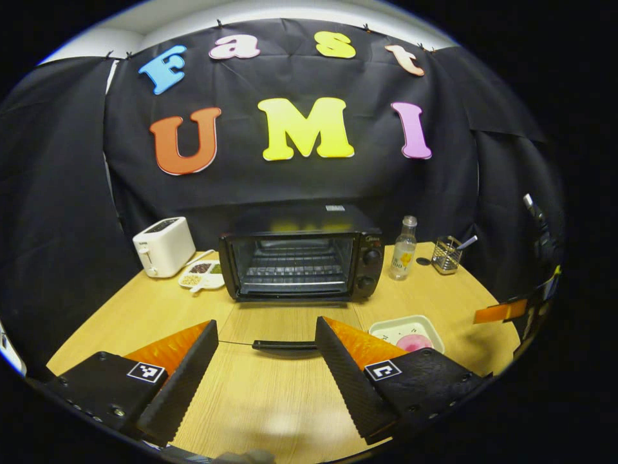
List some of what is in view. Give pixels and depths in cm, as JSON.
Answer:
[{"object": "handle", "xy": [284, 347], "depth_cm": 27.5}, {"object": "electric oven", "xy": [300, 260], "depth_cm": 53.8}]

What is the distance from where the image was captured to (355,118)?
0.671 m

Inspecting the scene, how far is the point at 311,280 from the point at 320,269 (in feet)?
0.163

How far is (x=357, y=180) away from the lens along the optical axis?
0.736 m

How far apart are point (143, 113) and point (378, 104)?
97.0 centimetres

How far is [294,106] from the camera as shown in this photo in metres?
0.640

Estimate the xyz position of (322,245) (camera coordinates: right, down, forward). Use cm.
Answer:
(4.2, 4.6, 61.1)

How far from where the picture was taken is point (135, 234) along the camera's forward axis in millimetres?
666

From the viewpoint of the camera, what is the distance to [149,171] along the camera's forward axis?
600mm

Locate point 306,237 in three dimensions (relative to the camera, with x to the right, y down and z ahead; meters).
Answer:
(-0.004, 0.011, 0.376)

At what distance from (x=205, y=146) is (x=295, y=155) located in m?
0.343

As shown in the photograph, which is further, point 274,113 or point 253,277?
point 274,113

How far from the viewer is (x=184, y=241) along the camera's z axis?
24.17 inches

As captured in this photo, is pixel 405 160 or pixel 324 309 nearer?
pixel 324 309

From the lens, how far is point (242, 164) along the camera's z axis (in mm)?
681

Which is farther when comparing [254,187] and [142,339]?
[254,187]

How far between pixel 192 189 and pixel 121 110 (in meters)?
0.589

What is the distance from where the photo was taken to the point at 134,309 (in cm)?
35.2
